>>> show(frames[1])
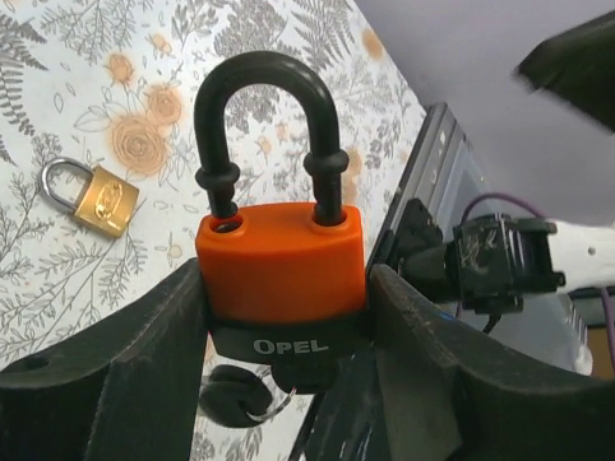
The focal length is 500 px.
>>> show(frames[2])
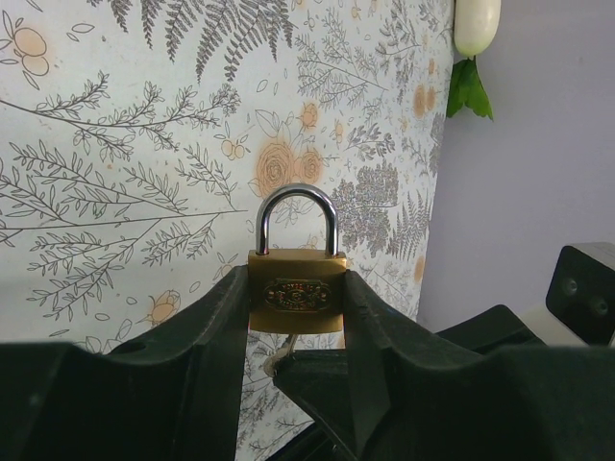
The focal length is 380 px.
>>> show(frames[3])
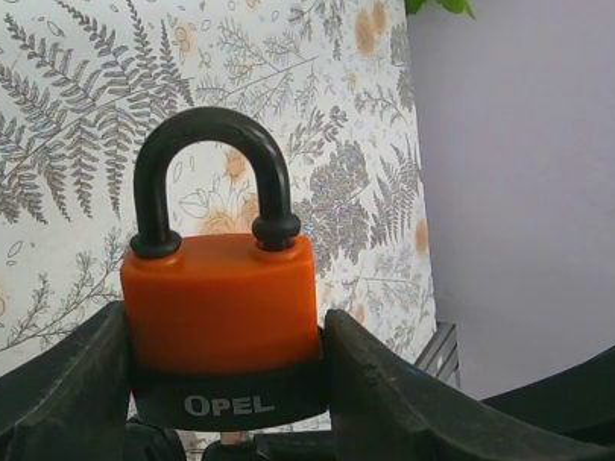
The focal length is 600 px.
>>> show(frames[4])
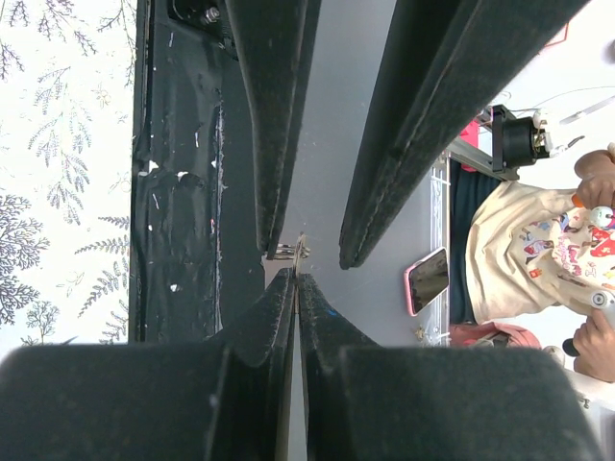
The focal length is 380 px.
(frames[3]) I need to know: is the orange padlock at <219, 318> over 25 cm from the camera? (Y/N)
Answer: N
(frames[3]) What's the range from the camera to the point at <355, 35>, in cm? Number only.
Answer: 52.3
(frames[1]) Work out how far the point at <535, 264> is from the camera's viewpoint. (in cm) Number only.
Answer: 43.4
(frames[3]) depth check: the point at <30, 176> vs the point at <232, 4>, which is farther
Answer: point at <232, 4>
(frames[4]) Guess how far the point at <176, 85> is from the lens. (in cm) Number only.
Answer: 30.8
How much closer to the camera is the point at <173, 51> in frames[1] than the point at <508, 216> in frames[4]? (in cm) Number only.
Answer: 55.8
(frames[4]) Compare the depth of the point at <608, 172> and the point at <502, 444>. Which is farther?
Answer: point at <608, 172>
